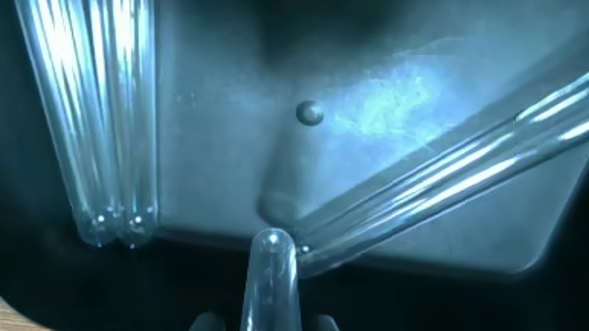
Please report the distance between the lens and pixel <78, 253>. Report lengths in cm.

17.0 centimetres.

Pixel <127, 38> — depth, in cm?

14.0 centimetres.

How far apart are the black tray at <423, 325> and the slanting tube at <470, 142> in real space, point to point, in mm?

58 millimetres.

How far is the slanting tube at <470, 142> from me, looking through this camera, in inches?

5.8 inches.

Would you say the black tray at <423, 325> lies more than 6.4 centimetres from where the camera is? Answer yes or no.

Yes.

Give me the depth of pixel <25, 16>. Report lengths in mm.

135 millimetres.

